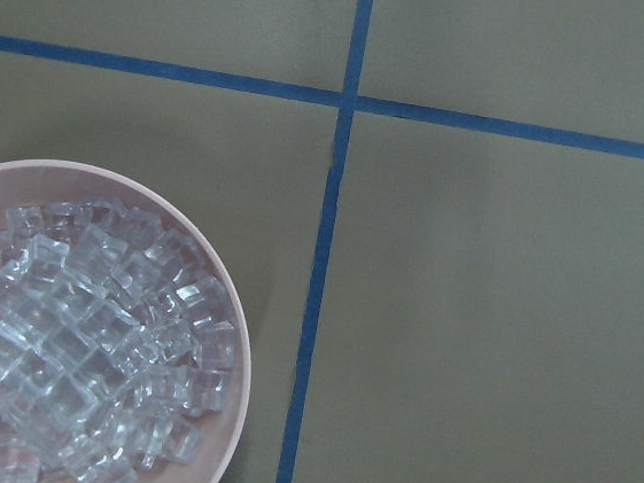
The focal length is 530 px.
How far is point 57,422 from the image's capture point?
0.953 ft

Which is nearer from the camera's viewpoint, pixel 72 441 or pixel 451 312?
pixel 72 441

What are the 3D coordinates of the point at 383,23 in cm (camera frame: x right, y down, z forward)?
(4.1, -14.6, 35.4)

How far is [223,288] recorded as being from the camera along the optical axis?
29.1 centimetres

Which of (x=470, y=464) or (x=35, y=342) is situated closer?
(x=35, y=342)

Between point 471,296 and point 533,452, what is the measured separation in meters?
0.112

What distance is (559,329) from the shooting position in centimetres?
36.0

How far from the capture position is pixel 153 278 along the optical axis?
0.959ft

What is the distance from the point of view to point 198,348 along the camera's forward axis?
0.982 ft

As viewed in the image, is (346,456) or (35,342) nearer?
(35,342)

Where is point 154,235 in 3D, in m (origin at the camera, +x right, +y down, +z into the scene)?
(-0.093, -0.003, 0.293)

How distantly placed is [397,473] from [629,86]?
302 millimetres

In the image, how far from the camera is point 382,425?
1.165 feet

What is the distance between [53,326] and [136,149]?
12.6cm

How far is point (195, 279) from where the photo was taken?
0.972 feet

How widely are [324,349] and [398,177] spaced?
125 millimetres

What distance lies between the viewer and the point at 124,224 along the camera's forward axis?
0.961 ft

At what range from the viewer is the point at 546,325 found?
0.360 metres

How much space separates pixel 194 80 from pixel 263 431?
238 mm

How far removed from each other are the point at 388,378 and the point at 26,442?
220 millimetres

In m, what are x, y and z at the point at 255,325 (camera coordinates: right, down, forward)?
(-0.044, 0.056, 0.351)
